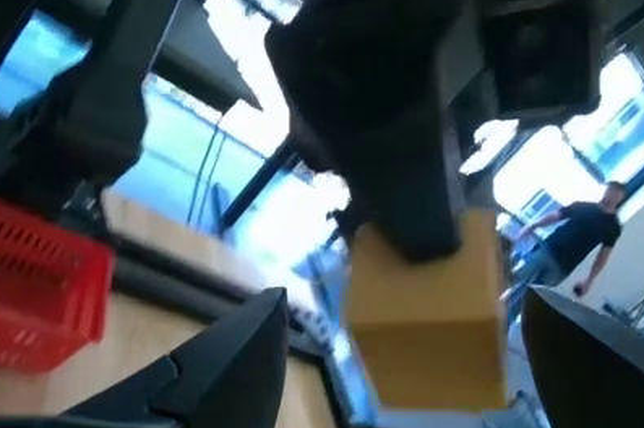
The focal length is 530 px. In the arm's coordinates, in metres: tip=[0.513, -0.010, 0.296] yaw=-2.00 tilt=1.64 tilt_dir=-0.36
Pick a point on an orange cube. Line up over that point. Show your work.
Orange cube: pixel (432, 323)
Spot straight below the gripper: (414, 308)
Gap right in the image ~ 0.001 m
Gap up in the image ~ -0.011 m
Image right, in the arm's axes = (cos(yaw), sin(yaw)) = (cos(-2.00), sin(-2.00)) = (-0.416, -0.909)
Image up, in the arm's axes = (-sin(yaw), cos(yaw)) = (0.909, -0.416)
Move = gap right * image right + gap up * image up = 0.001 * (-0.416, -0.909) + (-0.011) * (0.909, -0.416) = (-0.010, 0.004) m
Goal = tip + move = (0.513, -0.010) + (-0.010, 0.004) = (0.503, -0.006) m
Distance to move = sqrt((-0.010)**2 + 0.004**2) = 0.011 m
Already lined up (within 0.02 m)? 0.011 < 0.02, so yes
